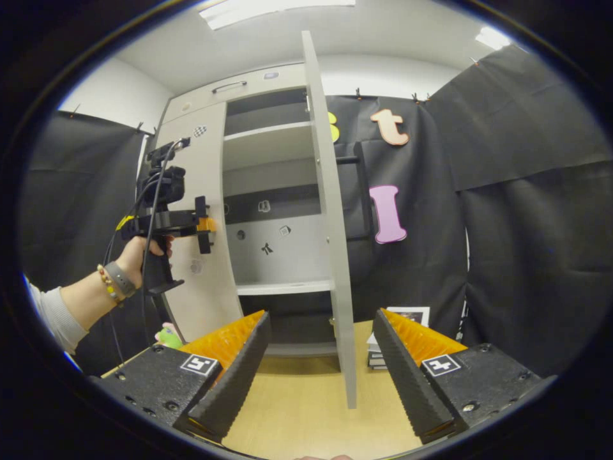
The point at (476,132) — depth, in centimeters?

Depth: 59.4 cm.

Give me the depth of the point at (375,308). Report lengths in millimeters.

That's 915 mm.

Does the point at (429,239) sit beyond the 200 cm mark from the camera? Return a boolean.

false

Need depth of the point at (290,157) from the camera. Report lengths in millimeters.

The depth is 674 mm.

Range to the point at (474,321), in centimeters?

The camera is 75.3 cm from the point at (474,321).

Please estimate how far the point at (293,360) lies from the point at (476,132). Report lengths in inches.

~51.7 in

